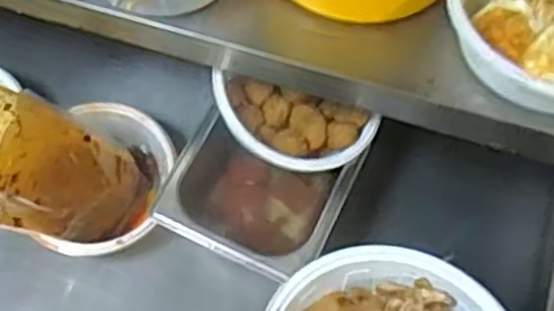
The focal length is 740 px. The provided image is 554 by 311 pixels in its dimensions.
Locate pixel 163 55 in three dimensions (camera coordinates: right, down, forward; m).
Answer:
(-0.144, -0.127, 0.914)

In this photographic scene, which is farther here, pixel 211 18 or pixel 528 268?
pixel 528 268

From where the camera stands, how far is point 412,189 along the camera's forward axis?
80.8 cm

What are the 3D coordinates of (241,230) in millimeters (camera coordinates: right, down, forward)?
(-38, 77, 763)

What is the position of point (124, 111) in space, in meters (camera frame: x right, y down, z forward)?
(-0.162, -0.047, 0.764)

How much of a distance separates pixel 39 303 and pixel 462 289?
0.426 meters

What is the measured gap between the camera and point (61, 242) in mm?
707

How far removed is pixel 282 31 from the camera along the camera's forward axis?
0.683 metres

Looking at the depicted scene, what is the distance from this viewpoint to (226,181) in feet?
2.581

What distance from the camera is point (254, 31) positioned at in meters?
0.687

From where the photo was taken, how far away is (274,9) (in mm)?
666

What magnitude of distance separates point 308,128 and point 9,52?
16.55 inches

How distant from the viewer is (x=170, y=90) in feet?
2.989

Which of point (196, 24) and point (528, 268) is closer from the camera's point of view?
point (196, 24)

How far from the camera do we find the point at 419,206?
0.809 m

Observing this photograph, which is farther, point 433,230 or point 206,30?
point 433,230

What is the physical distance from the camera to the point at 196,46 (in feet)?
2.852

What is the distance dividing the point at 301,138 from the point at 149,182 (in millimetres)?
181

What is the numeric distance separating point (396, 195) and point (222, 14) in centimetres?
28.3

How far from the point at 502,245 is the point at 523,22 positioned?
11.43 inches

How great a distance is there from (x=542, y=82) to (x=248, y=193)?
33.4cm
